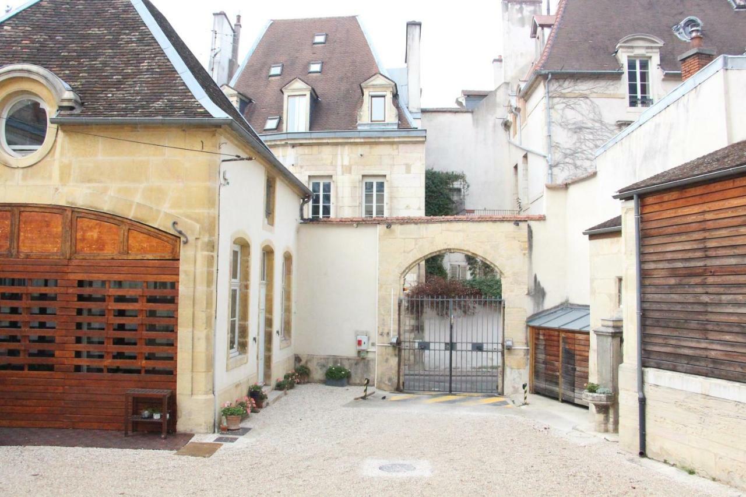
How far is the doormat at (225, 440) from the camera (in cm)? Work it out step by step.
Edges: (214, 439), (236, 440)
True span ≈ 29.4 cm
Apparent span = √((236 − 214)² + (440 − 439)²) = 22 px
Focal length ≈ 590 px
Depth = focal length × true span / apparent span = 590 × 29.4 / 22 = 788.5 cm
